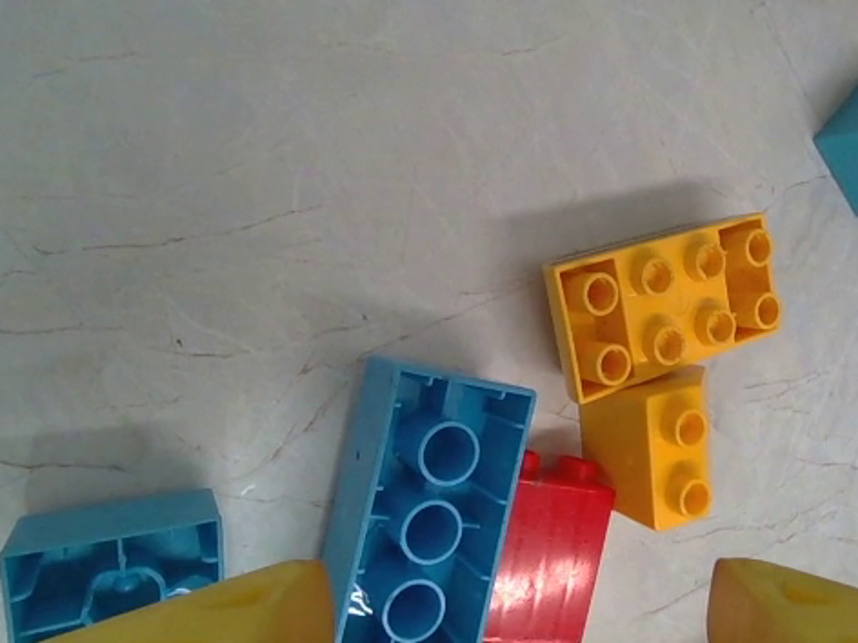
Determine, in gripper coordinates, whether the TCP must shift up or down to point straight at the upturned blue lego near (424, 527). It's down.
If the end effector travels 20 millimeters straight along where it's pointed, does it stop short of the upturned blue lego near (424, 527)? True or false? true
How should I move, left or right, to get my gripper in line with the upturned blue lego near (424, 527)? Confirmed: left.
